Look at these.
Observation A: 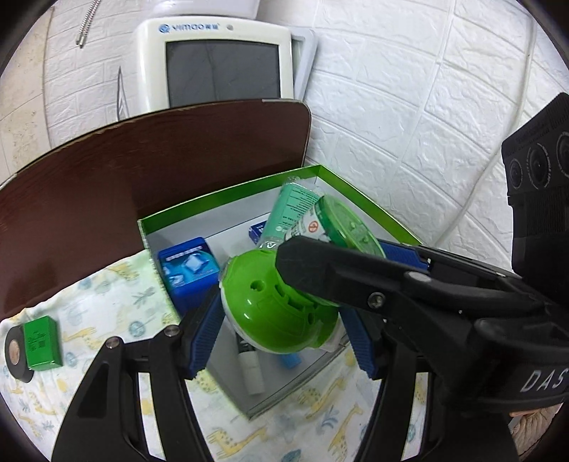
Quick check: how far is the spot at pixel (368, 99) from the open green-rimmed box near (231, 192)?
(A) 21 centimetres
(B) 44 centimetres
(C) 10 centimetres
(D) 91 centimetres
A
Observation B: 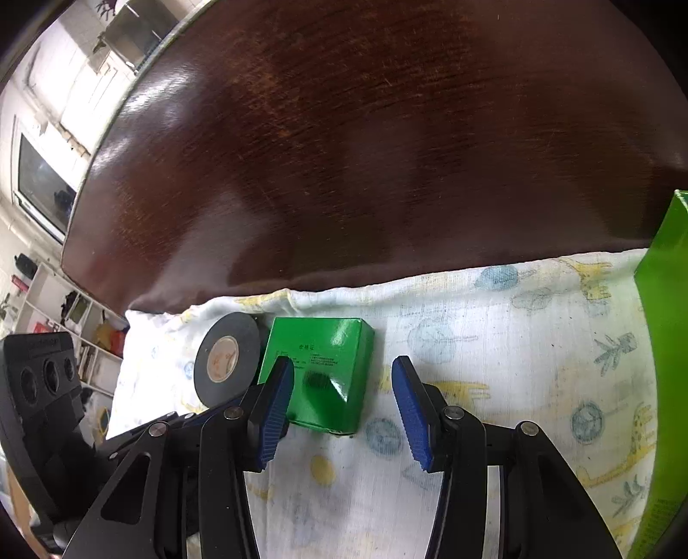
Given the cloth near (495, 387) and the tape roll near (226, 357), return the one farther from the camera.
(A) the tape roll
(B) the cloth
A
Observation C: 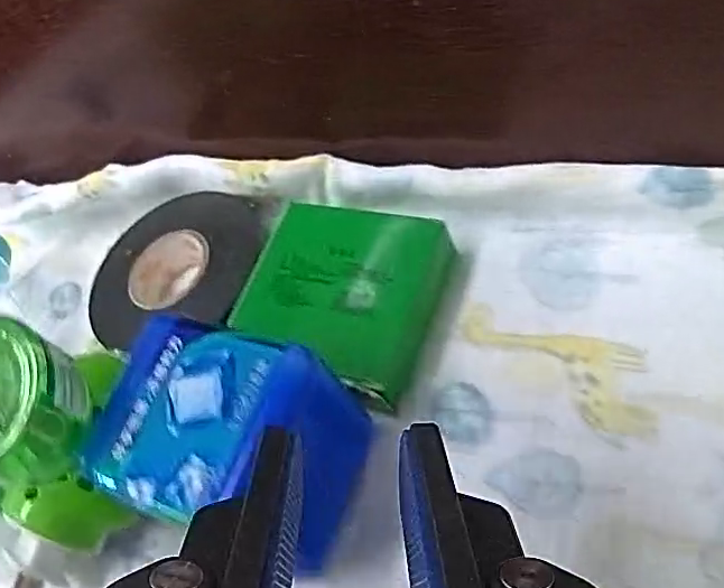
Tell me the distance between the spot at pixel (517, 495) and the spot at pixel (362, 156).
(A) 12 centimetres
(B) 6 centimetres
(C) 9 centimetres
A
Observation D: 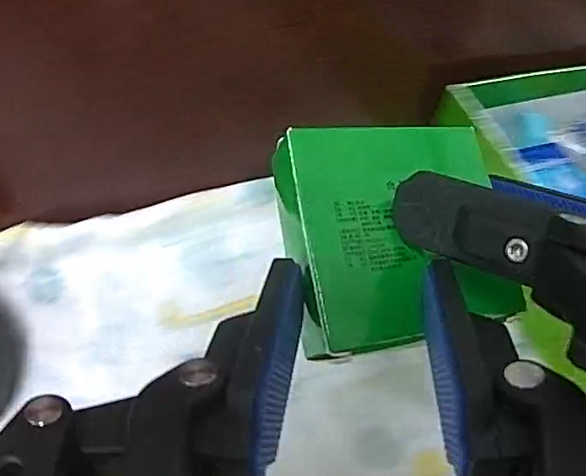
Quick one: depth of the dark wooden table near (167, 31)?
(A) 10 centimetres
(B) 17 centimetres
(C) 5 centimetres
B
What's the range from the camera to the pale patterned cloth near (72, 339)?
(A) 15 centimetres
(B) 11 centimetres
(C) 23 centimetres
C
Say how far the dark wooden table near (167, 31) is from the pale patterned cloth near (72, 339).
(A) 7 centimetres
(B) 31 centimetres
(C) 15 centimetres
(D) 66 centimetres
C
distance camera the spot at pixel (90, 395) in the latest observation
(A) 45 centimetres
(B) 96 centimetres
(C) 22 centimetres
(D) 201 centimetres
C
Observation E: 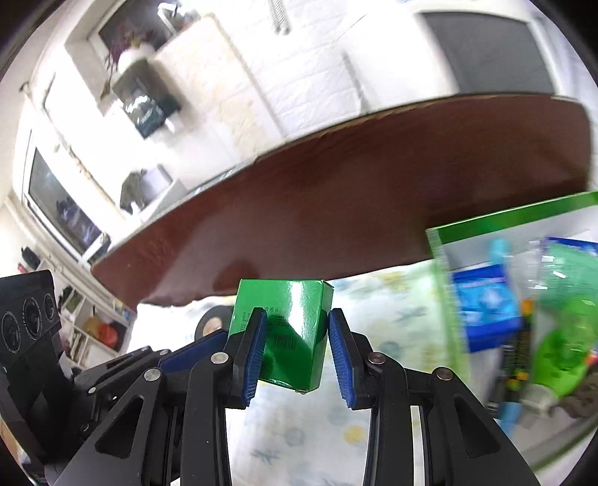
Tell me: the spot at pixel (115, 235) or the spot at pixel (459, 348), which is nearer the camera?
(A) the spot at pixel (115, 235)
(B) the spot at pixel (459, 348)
B
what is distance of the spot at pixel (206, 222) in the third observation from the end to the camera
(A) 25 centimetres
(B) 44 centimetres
A
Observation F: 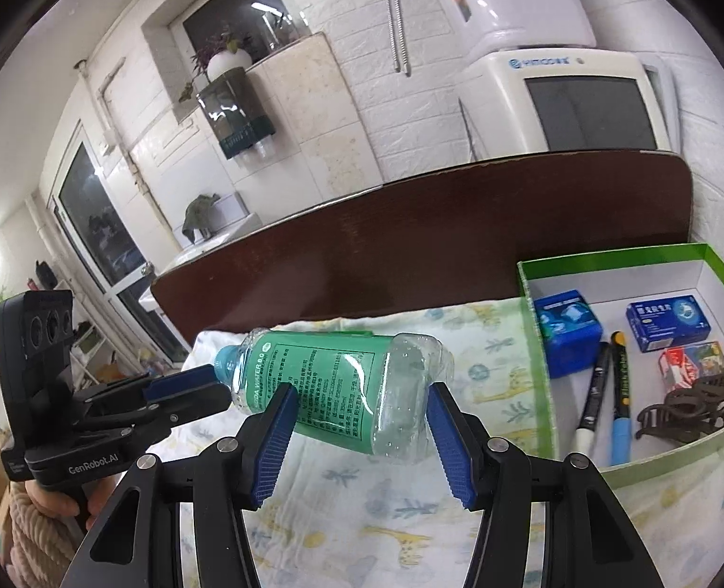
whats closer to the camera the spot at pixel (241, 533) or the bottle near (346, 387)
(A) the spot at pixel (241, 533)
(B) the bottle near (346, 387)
A
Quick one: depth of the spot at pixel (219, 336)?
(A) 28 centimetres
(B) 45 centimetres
B
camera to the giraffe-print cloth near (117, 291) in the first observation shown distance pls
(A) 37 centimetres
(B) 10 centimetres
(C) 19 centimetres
C
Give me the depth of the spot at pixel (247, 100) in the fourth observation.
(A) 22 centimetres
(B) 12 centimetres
A
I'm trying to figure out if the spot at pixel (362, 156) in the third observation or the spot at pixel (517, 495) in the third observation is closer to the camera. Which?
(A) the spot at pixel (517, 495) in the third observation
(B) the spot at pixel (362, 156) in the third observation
A
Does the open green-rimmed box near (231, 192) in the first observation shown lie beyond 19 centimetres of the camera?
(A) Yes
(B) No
A
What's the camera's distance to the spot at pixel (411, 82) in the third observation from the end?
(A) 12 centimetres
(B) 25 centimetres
B
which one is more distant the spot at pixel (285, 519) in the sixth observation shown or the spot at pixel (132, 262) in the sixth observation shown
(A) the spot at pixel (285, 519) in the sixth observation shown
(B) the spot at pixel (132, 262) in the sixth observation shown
B
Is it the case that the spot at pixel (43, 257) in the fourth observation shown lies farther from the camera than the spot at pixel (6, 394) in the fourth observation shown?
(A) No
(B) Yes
B
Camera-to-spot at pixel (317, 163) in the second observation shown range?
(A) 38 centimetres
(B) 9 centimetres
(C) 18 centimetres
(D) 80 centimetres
B
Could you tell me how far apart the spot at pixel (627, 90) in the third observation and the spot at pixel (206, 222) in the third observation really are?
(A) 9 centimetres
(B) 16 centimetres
B
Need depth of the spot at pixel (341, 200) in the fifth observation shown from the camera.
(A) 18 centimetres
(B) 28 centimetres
A
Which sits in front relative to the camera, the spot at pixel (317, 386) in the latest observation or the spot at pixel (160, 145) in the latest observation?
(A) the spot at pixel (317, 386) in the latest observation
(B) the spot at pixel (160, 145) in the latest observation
A
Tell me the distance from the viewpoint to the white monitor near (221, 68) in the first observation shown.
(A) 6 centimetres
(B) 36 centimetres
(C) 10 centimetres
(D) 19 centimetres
D
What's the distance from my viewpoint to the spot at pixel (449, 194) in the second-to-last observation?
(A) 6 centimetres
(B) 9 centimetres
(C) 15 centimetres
C
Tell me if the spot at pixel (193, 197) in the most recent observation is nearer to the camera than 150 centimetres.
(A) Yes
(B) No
A
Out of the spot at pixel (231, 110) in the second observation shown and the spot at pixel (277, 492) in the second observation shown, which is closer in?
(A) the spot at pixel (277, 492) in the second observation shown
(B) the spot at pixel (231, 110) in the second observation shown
B
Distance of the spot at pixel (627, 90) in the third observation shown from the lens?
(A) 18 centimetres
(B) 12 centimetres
A
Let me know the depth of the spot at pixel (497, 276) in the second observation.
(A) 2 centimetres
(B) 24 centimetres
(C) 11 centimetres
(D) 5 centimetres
C
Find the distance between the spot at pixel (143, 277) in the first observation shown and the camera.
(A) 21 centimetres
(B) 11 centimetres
A
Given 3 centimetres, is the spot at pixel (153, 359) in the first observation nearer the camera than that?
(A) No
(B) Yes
A
